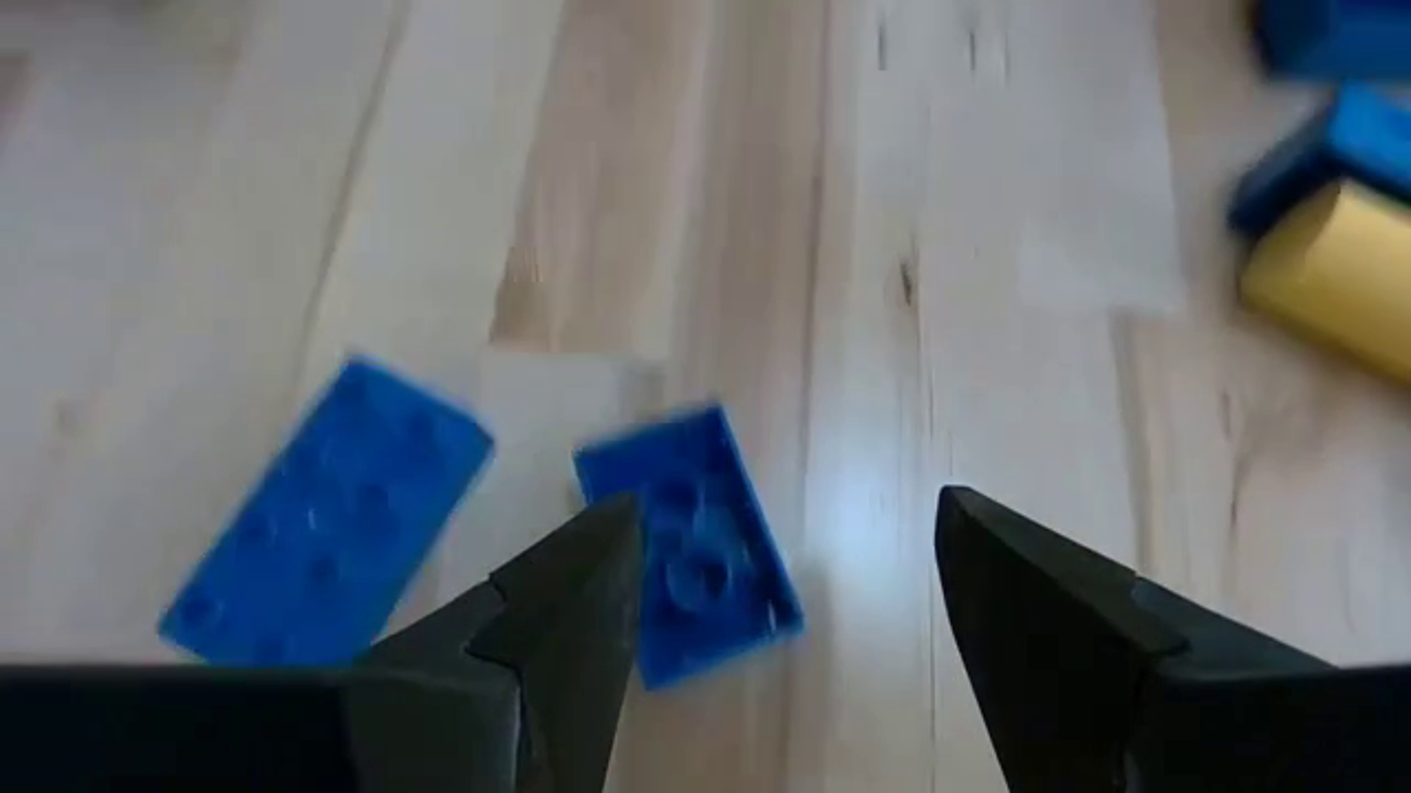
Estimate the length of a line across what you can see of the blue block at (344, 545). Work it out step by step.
Physical size ~ 3.5 cm
Opposite edges: (257, 485), (404, 587)
Apparent size = sqrt((404 - 257)**2 + (587 - 485)**2) = 179 px
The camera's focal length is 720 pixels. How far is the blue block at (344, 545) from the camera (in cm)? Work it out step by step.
Distance = focal length * physical size / apparent size = 720 * 3.5 / 179 = 14.1 cm
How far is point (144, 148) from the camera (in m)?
0.19
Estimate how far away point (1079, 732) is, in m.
0.07
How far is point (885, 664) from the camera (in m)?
0.15
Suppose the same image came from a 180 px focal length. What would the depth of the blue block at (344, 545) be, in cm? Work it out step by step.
Distance = focal length * physical size / apparent size = 180 * 3.5 / 179 = 3.5 cm
